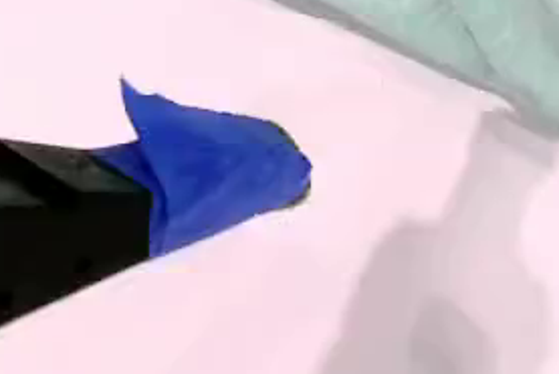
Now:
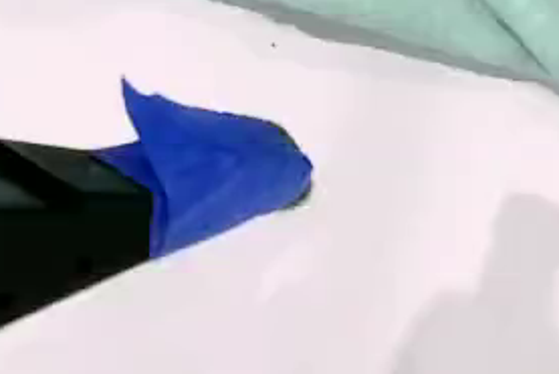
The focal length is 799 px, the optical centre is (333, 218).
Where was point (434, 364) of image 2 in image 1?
[520, 295]
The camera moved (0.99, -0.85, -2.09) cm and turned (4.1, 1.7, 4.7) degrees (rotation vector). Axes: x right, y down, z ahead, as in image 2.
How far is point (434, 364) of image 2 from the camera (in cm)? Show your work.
Same point in image 1: (520, 295)
Lens distortion: small
With the camera's turn undone = (520, 295) rotated by (-4.1, -1.7, -4.7) degrees = (505, 338)
Parallax in x = 505 - 434 = 71 px
Pixels from centre = 505 - 333 = 172 px
Depth = (focal length * move right - pixels from centre * move ahead) / parallax = (799 * 0.99 - 172 * (-2.09)) / 71 = (791.01 - (-359.48)) / 71 = 1150.49 / 71 = 16.2 cm
